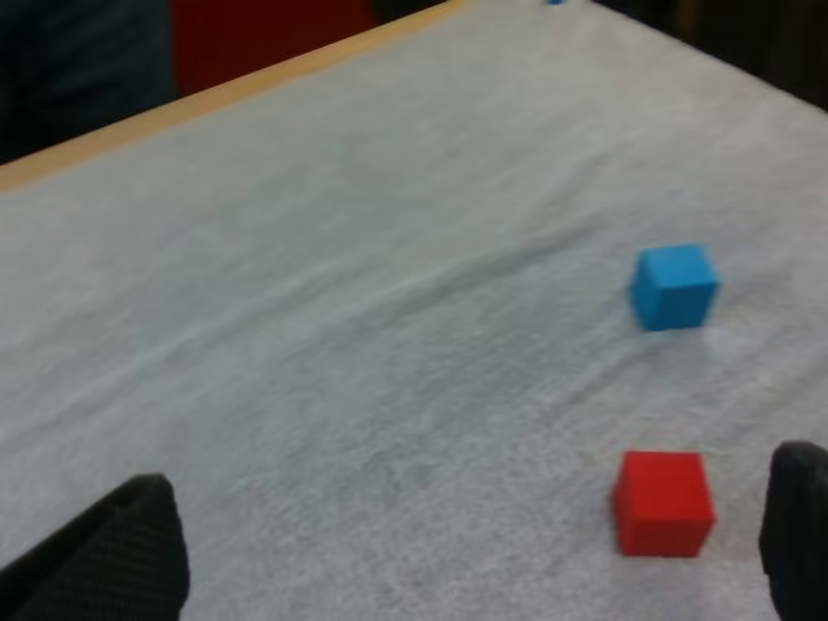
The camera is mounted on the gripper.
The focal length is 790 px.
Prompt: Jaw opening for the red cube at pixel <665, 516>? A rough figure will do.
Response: 49mm or so.

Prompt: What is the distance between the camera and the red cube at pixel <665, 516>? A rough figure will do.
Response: Estimated at 375mm.

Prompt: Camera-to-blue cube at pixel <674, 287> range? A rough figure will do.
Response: Depth: 488mm.

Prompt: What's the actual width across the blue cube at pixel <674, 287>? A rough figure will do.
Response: About 58mm.

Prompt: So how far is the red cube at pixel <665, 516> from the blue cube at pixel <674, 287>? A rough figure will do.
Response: Looks like 165mm.

